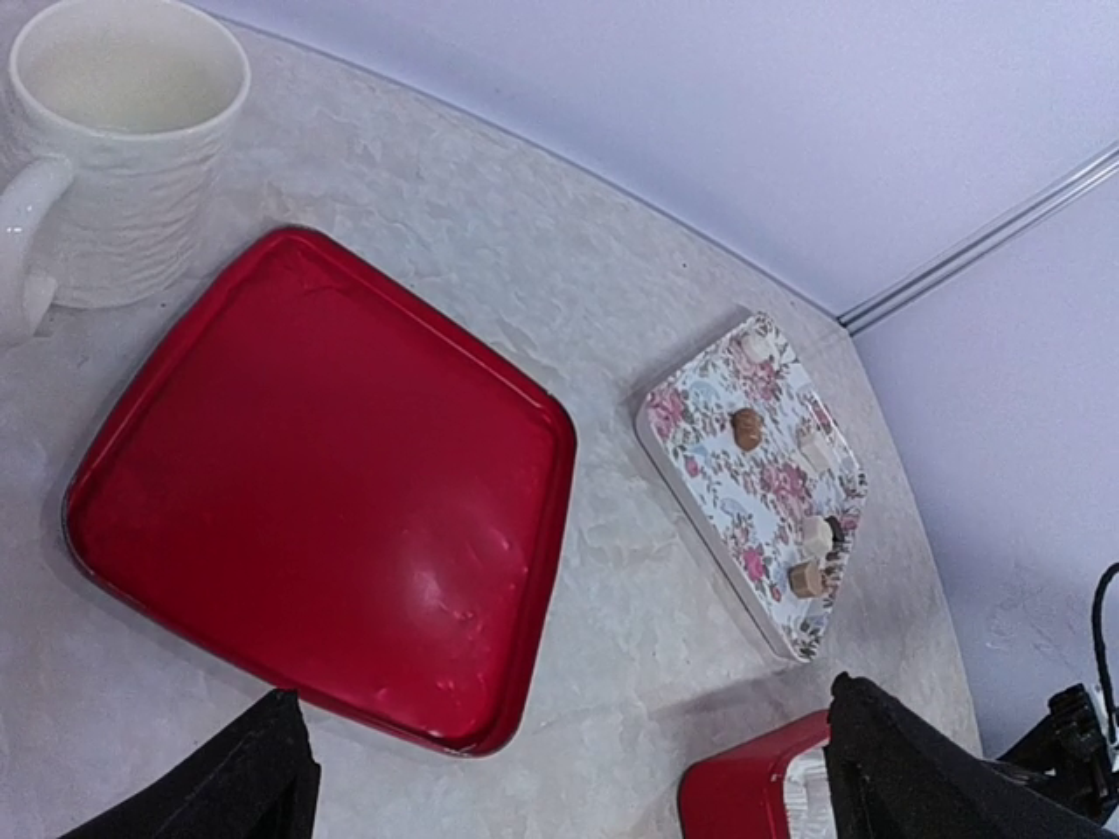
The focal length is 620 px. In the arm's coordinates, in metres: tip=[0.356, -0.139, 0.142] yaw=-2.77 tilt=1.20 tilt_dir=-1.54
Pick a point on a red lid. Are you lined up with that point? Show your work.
Red lid: at (324, 485)
Where the gripper would land if lowered vertically: (314, 750)
Gap right in the picture ~ -0.011 m
Gap up in the picture ~ 0.100 m
Picture right, in the arm's axes = (cos(yaw), sin(yaw)) = (cos(-2.77), sin(-2.77)) = (-0.932, -0.363)
Picture up, in the arm's axes = (-sin(yaw), cos(yaw)) = (0.363, -0.932)
Move = gap right * picture right + gap up * picture up = -0.011 * (-0.932, -0.363) + 0.100 * (0.363, -0.932) = (0.047, -0.089) m
Goal = tip + move = (0.356, -0.139) + (0.047, -0.089) = (0.403, -0.228) m
Distance to move = sqrt(0.047**2 + (-0.089)**2) = 0.101 m
Lined up (within 0.02 m)? 0.101 >= 0.02, so no
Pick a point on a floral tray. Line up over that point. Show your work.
Floral tray: at (747, 502)
Where the gripper would land if lowered vertically: (314, 750)
Gap right in the picture ~ 0.276 m
Gap up in the picture ~ 0.183 m
Picture right, in the arm's axes = (cos(yaw), sin(yaw)) = (cos(-2.77), sin(-2.77)) = (-0.932, -0.363)
Picture up, in the arm's axes = (-sin(yaw), cos(yaw)) = (0.363, -0.932)
Move = gap right * picture right + gap up * picture up = 0.276 * (-0.932, -0.363) + 0.183 * (0.363, -0.932) = (-0.191, -0.271) m
Goal = tip + move = (0.356, -0.139) + (-0.191, -0.271) = (0.165, -0.410) m
Distance to move = sqrt((-0.191)**2 + (-0.271)**2) = 0.332 m
Already lined up (within 0.02 m)? 0.332 >= 0.02, so no
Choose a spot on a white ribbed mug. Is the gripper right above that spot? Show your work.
White ribbed mug: at (126, 88)
Where the gripper would land if lowered vertically: (314, 750)
Gap right in the picture ~ -0.159 m
Gap up in the picture ~ 0.205 m
Picture right, in the arm's axes = (cos(yaw), sin(yaw)) = (cos(-2.77), sin(-2.77)) = (-0.932, -0.363)
Picture up, in the arm's axes = (-sin(yaw), cos(yaw)) = (0.363, -0.932)
Move = gap right * picture right + gap up * picture up = -0.159 * (-0.932, -0.363) + 0.205 * (0.363, -0.932) = (0.223, -0.133) m
Goal = tip + move = (0.356, -0.139) + (0.223, -0.133) = (0.579, -0.272) m
Distance to move = sqrt(0.223**2 + (-0.133)**2) = 0.260 m
Lined up (within 0.02 m)? 0.260 >= 0.02, so no
